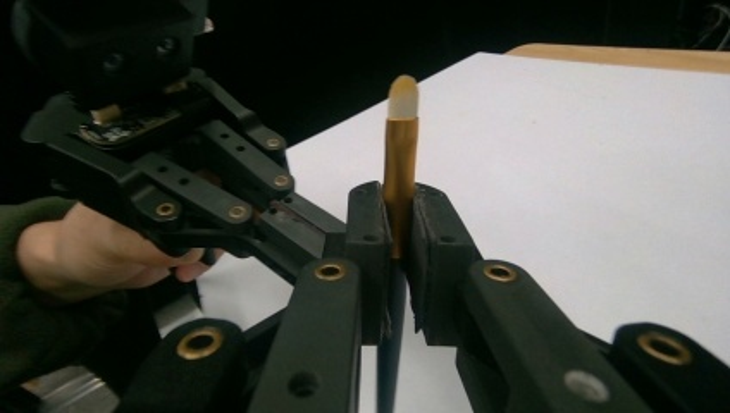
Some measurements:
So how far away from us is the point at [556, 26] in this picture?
~133.8 cm.

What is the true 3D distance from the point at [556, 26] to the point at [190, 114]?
~153.7 cm.

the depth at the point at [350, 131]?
~49.2 cm.

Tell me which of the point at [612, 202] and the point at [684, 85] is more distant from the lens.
The point at [684, 85].

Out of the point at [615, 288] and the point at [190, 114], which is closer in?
The point at [190, 114].

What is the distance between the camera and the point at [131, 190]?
~12.5 cm.

